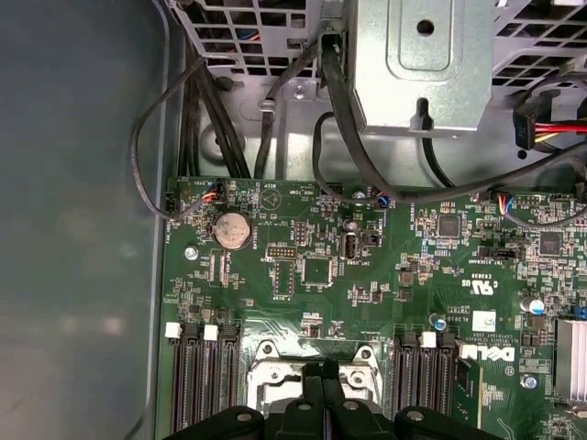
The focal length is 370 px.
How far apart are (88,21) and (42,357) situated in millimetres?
121

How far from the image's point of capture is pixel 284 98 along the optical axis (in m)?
0.222

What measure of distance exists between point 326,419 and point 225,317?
111 mm

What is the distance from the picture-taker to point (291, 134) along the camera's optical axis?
0.223 meters

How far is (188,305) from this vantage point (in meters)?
0.208

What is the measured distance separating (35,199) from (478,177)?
0.729 ft

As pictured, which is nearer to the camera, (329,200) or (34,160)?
(34,160)

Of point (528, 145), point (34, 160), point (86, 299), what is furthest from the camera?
point (528, 145)

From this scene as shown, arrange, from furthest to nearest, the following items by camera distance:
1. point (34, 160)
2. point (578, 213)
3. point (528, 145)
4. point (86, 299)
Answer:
point (578, 213) > point (528, 145) > point (86, 299) > point (34, 160)

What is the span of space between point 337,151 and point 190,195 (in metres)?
0.091

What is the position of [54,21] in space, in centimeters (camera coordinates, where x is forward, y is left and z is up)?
(11.8, 7.8, 6.7)

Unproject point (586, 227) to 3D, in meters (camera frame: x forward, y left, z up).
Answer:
(0.205, -0.168, -0.001)

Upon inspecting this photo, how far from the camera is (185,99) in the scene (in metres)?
0.221

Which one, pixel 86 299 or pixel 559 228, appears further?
pixel 559 228

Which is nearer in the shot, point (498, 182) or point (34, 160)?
point (34, 160)

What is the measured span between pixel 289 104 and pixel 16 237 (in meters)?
0.161

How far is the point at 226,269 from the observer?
208mm

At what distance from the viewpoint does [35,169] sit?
0.112m

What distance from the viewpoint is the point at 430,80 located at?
126 millimetres

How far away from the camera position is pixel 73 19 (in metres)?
0.127

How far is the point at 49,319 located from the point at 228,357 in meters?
0.104

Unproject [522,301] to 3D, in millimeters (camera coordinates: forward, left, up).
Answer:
(204, -131, -43)

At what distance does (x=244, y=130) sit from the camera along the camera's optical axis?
0.227 m
